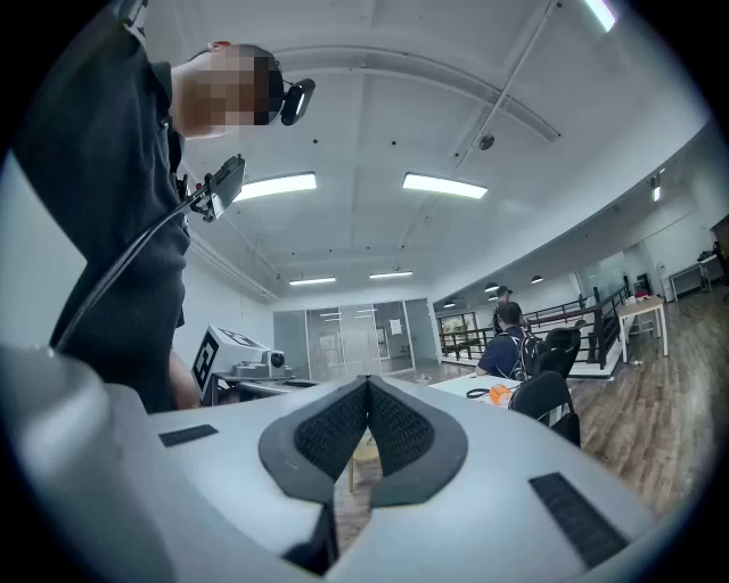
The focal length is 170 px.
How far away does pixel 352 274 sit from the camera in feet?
18.590

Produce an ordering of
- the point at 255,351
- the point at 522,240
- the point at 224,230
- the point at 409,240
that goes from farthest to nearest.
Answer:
the point at 409,240 > the point at 224,230 > the point at 522,240 > the point at 255,351

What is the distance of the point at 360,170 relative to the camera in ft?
7.778

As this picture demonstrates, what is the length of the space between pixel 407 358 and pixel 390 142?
5.433 meters

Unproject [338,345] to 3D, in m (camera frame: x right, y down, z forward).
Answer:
(-0.933, 1.695, 5.033)

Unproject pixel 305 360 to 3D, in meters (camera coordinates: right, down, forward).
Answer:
(-1.909, 2.113, 4.755)

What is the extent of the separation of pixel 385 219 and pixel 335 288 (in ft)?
9.181

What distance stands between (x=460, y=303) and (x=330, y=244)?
15.358 feet

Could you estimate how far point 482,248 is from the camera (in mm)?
3466

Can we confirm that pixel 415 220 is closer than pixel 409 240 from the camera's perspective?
Yes

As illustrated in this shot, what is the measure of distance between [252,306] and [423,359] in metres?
5.429

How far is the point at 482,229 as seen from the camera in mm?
3370

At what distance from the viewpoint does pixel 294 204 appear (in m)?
2.847

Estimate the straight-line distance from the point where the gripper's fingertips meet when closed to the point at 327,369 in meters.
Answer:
5.376

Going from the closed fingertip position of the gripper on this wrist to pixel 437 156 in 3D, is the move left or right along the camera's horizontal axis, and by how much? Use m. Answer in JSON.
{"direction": "right", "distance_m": 1.072}

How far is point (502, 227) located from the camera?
2814mm

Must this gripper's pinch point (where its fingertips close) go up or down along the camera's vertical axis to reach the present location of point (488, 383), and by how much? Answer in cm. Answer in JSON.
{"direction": "down", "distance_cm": 63.8}

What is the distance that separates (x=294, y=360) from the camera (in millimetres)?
4701

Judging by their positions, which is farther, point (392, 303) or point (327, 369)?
point (392, 303)

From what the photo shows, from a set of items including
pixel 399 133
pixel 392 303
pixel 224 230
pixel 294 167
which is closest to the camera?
pixel 399 133

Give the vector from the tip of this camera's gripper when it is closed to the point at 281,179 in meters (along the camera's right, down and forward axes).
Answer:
(-0.882, -1.178, 1.345)

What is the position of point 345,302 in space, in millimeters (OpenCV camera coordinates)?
(-759, 393, 5414)

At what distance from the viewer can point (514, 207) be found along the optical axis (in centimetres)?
244.7

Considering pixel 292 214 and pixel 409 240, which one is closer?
pixel 292 214

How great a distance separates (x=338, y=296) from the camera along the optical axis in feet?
17.830

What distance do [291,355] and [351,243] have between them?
375.5 cm

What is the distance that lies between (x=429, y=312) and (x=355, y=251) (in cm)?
323.0
